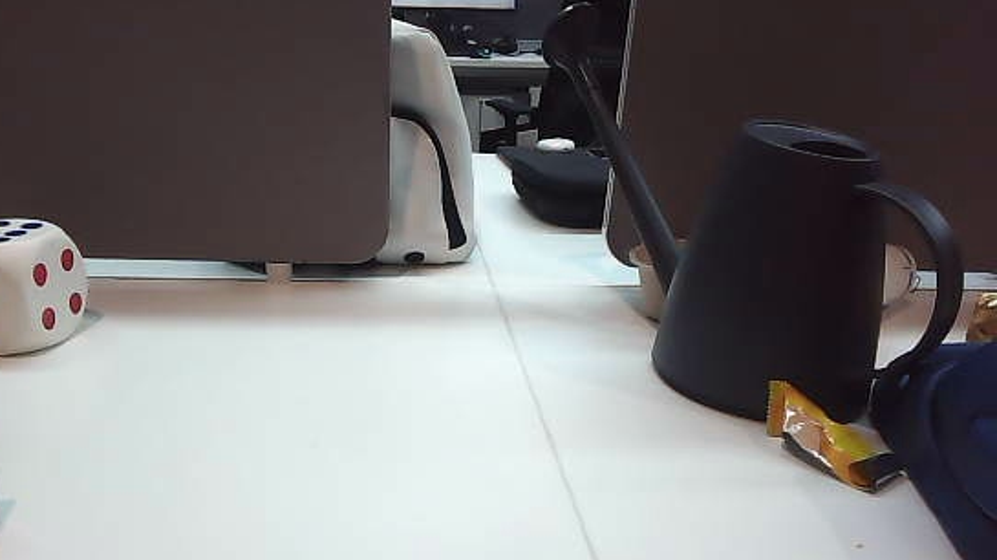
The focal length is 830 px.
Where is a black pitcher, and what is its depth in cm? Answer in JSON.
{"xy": [787, 271], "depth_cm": 50.8}
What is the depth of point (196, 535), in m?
0.409
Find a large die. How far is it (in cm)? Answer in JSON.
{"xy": [2, 284], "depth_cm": 57.3}
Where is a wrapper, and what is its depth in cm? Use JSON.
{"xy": [831, 434], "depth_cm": 48.9}
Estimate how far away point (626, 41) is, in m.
0.663
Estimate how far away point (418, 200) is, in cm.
77.4
